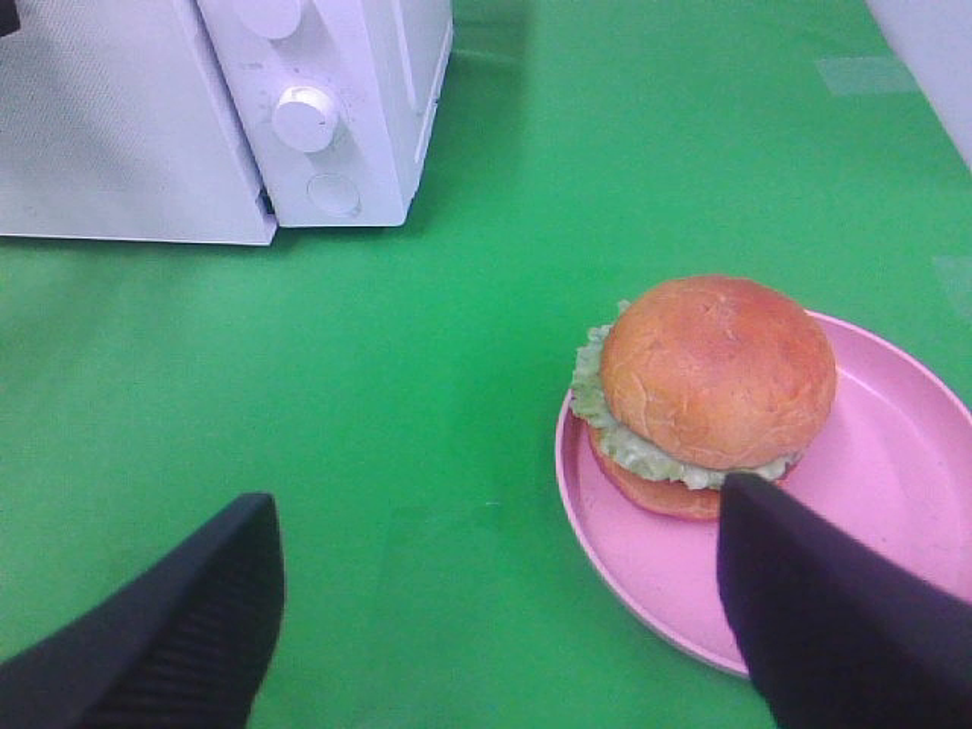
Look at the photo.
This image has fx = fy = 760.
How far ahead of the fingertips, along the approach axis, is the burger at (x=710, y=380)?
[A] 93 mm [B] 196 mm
B
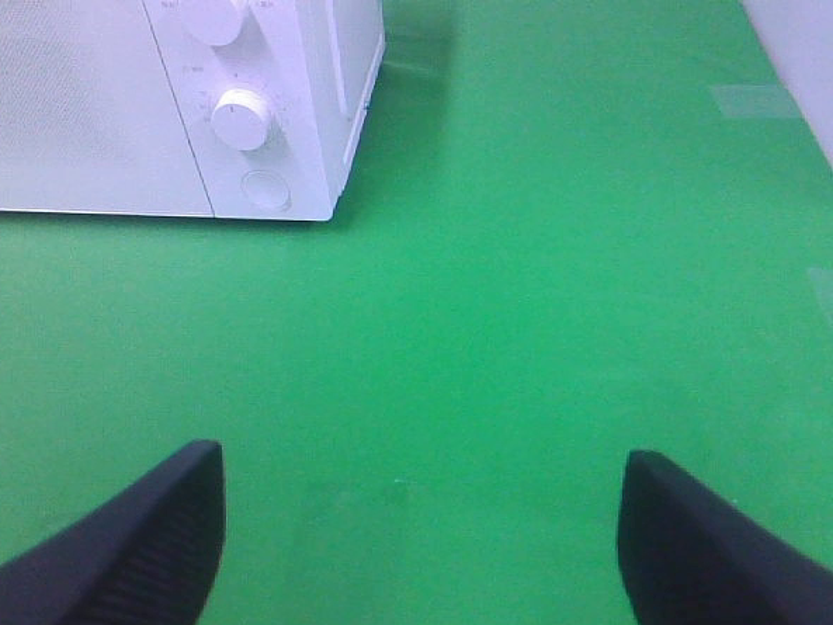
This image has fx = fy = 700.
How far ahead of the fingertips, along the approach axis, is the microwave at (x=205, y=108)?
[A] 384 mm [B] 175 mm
A
